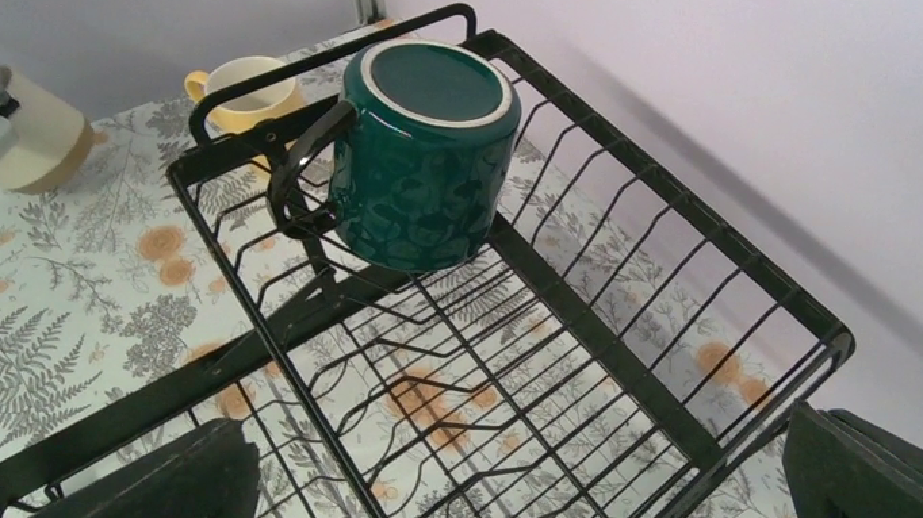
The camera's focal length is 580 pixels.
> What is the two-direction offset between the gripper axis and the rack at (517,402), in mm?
14 mm to the left, then 254 mm down
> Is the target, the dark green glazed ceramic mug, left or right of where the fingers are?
left
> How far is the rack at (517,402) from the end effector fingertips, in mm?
around 397 mm
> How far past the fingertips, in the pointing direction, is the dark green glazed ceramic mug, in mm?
around 166 mm
